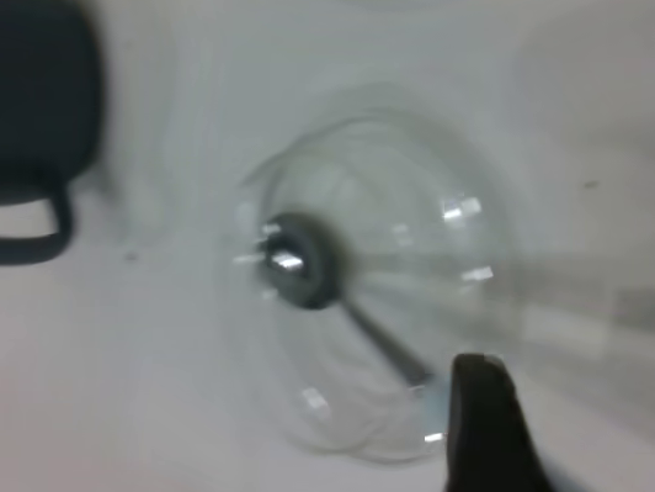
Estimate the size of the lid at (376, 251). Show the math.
True size ≈ 9.5 cm
Edge pixels: (355, 455), (391, 110)
Apparent size = √((391 − 355)² + (455 − 110)²) = 347 px
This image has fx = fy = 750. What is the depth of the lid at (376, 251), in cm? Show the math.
Distance = focal length × true size ÷ apparent size = 750 × 9.5 ÷ 347 = 20.5 cm
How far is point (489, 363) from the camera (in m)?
0.120
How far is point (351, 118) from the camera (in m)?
0.198
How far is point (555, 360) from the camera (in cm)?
15.9
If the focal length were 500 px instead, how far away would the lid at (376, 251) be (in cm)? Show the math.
Distance = focal length × true size ÷ apparent size = 500 × 9.5 ÷ 347 = 13.7 cm
